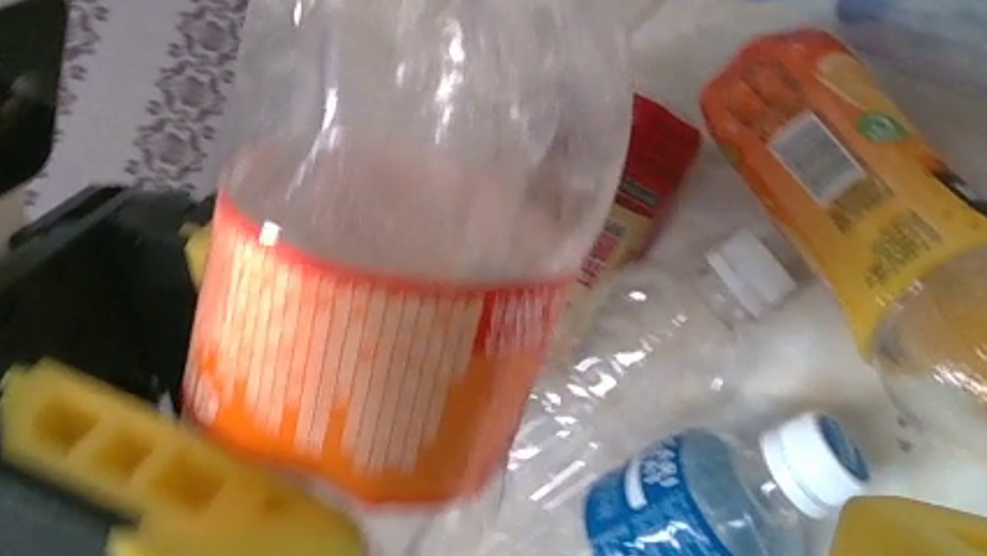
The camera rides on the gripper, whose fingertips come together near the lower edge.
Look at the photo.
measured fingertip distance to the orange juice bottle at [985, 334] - 9.4 inches
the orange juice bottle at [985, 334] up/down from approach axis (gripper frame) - down 2.9 inches
